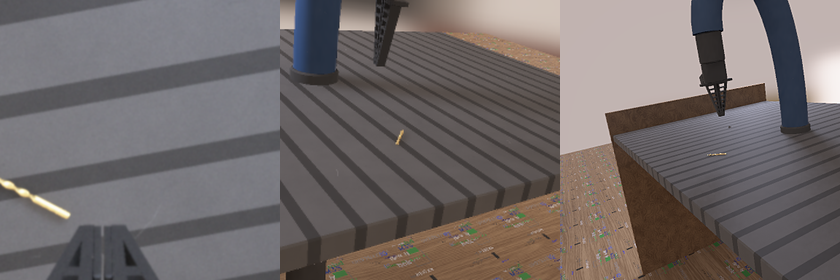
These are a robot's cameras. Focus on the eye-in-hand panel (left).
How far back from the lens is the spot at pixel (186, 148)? 8.0in
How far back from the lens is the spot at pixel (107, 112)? 7.5in
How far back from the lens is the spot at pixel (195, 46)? 7.4in
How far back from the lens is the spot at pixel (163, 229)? 8.5in
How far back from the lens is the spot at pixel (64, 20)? 6.9in
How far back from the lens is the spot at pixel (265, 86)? 7.9in
